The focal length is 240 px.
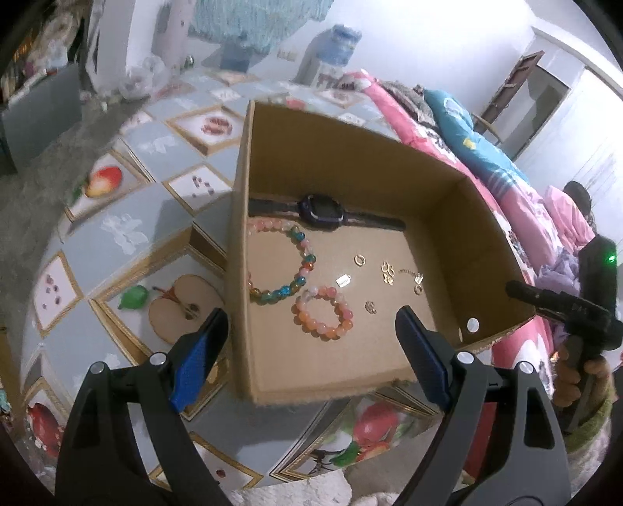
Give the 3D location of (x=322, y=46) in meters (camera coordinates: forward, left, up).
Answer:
(1.503, -0.074, 1.724)

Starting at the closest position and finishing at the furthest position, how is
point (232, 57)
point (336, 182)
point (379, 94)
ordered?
point (336, 182) → point (379, 94) → point (232, 57)

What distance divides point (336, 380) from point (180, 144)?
0.34m

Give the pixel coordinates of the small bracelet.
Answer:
[323, 311]

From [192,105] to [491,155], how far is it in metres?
1.27

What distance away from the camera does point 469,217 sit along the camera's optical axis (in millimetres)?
273

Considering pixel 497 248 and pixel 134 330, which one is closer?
pixel 134 330

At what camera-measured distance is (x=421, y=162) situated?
25.7cm

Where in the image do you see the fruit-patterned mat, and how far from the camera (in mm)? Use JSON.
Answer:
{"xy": [117, 234], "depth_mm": 174}

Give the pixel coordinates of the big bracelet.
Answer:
(303, 271)

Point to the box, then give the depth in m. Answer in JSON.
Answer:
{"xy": [351, 156], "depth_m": 0.242}

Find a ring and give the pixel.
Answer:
[359,260]

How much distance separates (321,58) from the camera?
156.5 cm

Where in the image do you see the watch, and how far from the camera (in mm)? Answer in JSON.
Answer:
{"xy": [323, 208], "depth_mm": 271}

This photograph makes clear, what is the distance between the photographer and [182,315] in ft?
0.55

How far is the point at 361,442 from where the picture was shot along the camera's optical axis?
15.6 centimetres

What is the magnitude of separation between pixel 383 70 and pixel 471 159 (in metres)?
1.78

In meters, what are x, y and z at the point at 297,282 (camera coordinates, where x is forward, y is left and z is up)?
(0.217, 0.015, -0.032)

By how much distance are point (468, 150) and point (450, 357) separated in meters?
0.83

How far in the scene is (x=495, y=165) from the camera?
576mm

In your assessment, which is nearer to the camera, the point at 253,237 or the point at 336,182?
the point at 253,237

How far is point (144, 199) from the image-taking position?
0.21 metres

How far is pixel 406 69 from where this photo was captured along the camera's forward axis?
1729 millimetres
